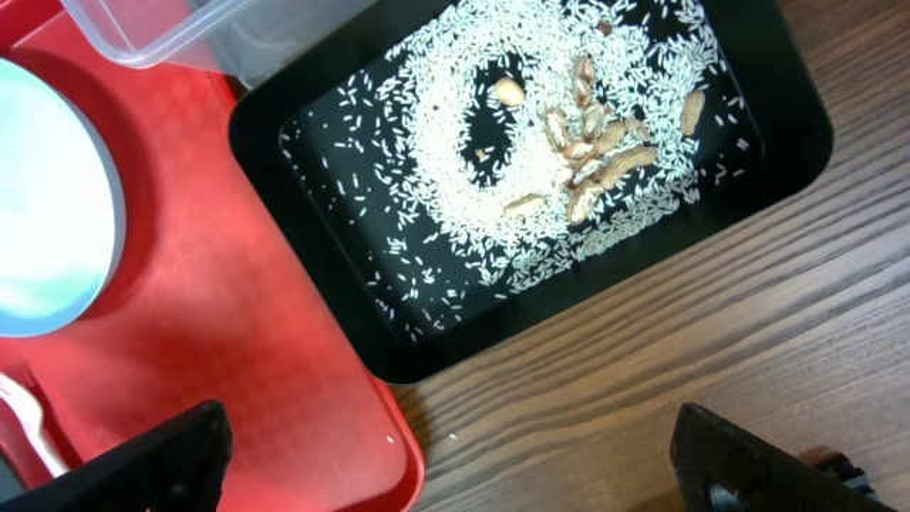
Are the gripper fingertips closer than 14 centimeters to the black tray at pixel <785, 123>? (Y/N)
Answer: N
